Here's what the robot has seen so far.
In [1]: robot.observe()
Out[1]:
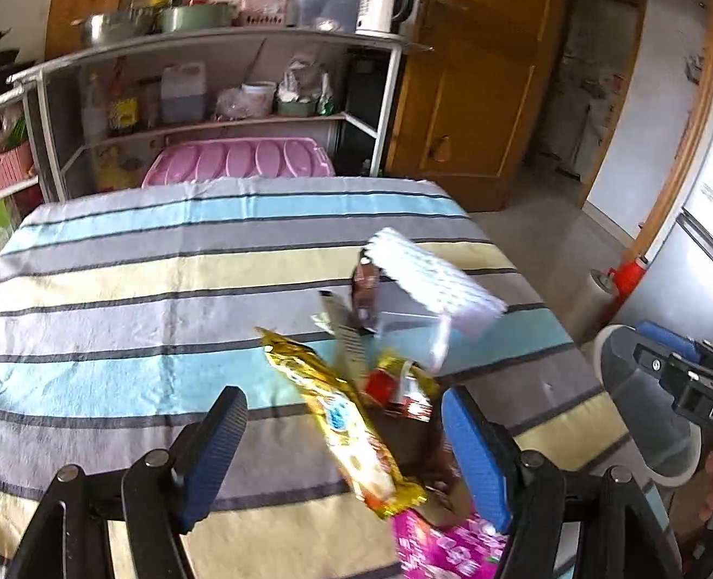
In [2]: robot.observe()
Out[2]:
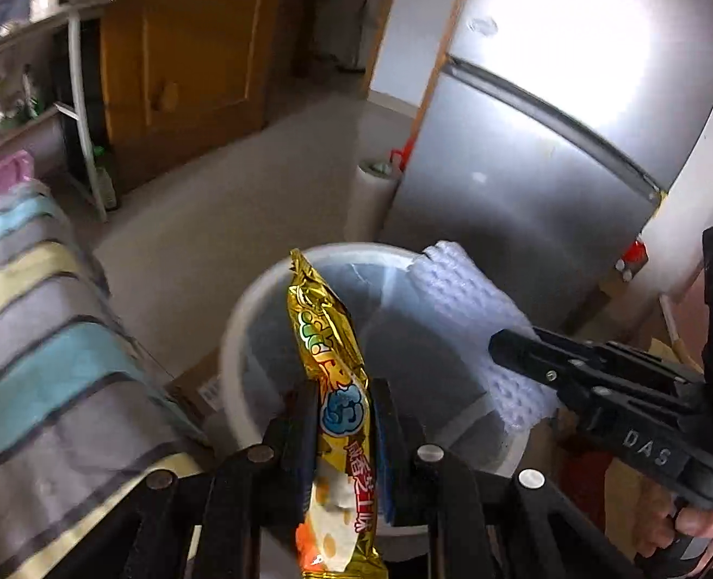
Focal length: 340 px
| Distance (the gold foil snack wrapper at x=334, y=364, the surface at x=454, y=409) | 244mm |
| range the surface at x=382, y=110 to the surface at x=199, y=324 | 2051mm |
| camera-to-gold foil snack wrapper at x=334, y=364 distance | 115mm |
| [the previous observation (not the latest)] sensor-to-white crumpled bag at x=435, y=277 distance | 241mm |
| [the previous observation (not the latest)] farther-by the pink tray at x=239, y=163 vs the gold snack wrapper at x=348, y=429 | 709mm |
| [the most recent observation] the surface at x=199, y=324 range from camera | 746mm |
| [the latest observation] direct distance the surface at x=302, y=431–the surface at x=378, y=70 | 2558mm |
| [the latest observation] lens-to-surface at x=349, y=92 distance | 2326mm |
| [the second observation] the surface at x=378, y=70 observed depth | 2050mm |
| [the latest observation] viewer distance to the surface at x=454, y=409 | 313mm |
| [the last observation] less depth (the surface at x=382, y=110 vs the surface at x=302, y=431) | the surface at x=302, y=431 |
